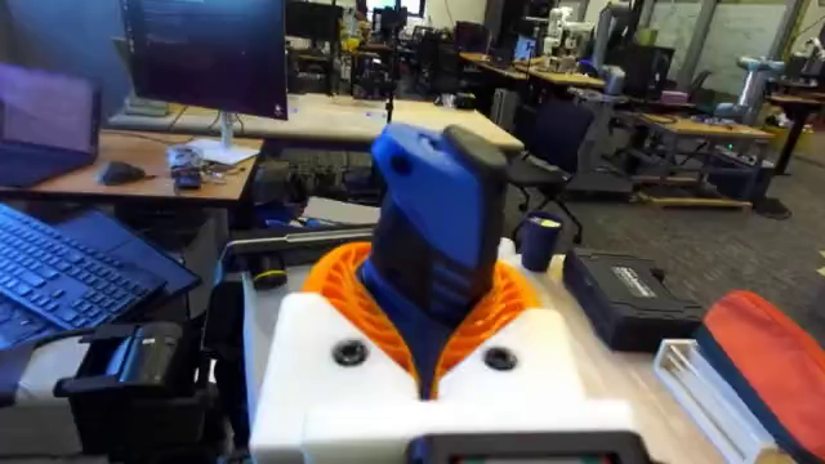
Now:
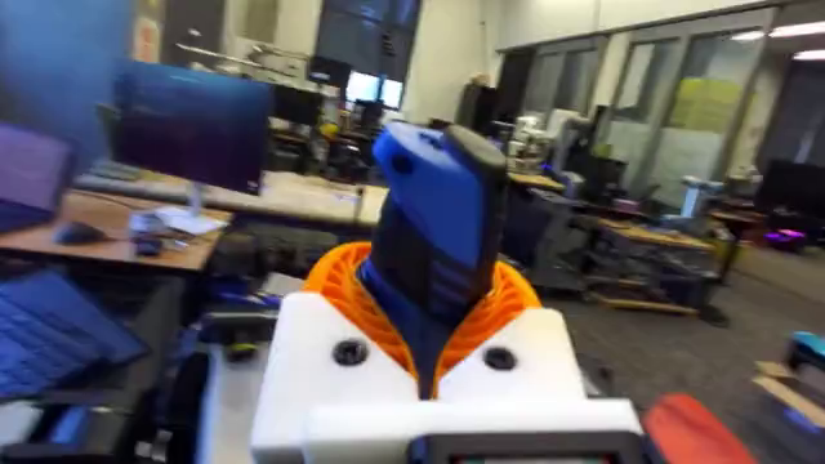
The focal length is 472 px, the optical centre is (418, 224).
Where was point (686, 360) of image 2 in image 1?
[738, 254]
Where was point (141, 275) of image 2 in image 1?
[184, 208]
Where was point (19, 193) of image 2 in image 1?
[58, 139]
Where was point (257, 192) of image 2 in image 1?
[285, 117]
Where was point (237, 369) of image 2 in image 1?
[269, 297]
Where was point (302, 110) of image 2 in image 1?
[319, 26]
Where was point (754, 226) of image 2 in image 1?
[819, 108]
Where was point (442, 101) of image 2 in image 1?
[468, 1]
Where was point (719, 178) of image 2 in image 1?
[781, 57]
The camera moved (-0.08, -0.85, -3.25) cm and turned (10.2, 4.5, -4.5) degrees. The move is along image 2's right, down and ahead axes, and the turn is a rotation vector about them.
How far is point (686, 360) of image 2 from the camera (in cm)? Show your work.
In image 1: (738, 254)
Lens distortion: small
Without the rotation = (738, 254) rotated by (-10.2, -4.5, 4.5) degrees = (689, 360)
Disparity in x = 689 - 686 = 3 px, too small to triangulate
Estimated depth ~ 350.6 cm
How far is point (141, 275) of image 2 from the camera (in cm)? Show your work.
In image 1: (184, 208)
Lens distortion: small
Without the rotation = (184, 208) rotated by (-10.2, -4.5, 4.5) degrees = (133, 273)
Disparity in x = 133 - 141 = -8 px, too small to triangulate
Estimated depth ~ 116.8 cm
